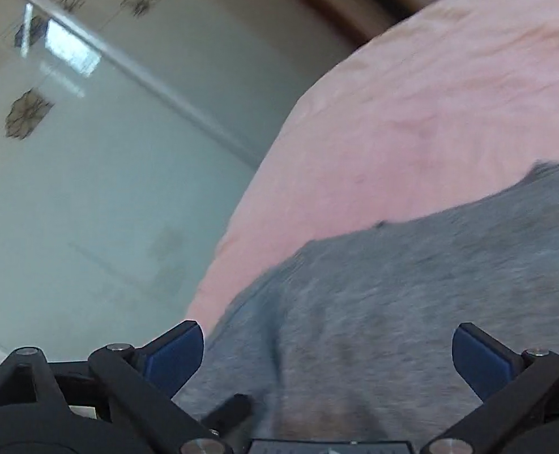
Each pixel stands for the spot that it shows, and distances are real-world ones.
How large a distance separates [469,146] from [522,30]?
14.7 centimetres

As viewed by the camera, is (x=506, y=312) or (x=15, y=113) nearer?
(x=506, y=312)

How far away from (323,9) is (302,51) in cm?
22.9

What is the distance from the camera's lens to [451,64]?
40.8 cm

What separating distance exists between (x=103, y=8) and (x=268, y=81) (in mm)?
546

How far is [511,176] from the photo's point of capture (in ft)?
0.838

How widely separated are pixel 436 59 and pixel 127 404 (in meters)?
0.488

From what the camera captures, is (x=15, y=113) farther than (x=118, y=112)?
No

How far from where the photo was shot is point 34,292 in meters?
0.756

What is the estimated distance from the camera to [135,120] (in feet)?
3.125

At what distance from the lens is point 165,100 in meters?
1.004

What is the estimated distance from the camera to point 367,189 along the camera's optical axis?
414mm

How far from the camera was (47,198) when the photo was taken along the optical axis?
0.809m

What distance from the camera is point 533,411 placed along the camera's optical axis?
6.3 cm

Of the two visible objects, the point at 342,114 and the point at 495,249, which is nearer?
the point at 495,249

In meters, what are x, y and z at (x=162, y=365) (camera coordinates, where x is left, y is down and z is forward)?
(0.031, 0.036, 0.103)

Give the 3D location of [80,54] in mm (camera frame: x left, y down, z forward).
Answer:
(506, -422, 907)

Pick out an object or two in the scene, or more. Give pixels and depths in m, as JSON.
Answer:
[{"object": "garment", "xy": [532, 257], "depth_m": 0.187}]
